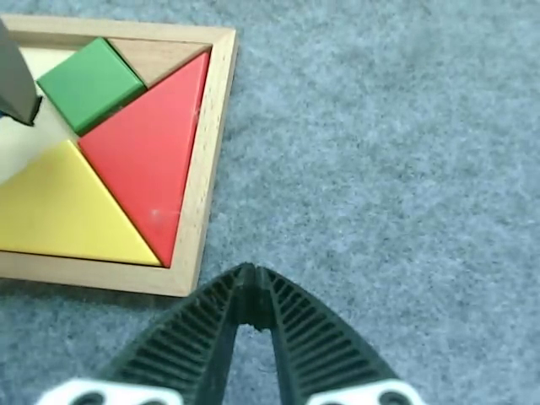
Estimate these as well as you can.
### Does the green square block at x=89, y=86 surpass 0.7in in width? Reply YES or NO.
YES

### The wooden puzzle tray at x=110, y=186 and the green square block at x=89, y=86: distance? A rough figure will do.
around 2in

